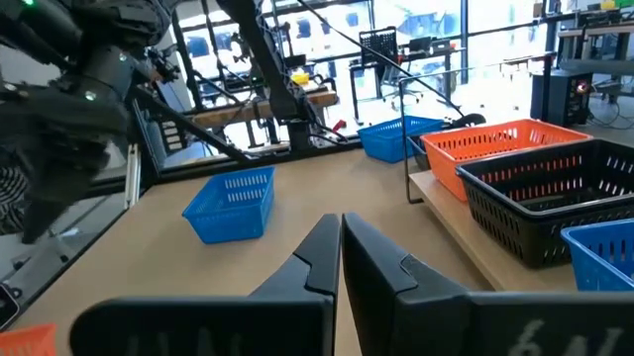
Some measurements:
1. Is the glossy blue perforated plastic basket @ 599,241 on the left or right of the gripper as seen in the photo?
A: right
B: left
A
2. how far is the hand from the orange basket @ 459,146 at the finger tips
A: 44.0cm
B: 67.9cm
A
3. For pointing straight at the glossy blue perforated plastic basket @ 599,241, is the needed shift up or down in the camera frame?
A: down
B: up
A
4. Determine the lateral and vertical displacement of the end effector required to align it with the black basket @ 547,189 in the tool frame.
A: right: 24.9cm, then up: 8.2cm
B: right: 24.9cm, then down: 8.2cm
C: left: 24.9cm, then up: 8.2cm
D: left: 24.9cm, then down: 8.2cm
B
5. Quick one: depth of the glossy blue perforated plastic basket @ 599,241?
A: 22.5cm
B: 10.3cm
A
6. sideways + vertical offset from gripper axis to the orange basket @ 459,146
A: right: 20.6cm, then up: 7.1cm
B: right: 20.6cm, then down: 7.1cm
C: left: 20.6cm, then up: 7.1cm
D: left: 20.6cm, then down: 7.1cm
B
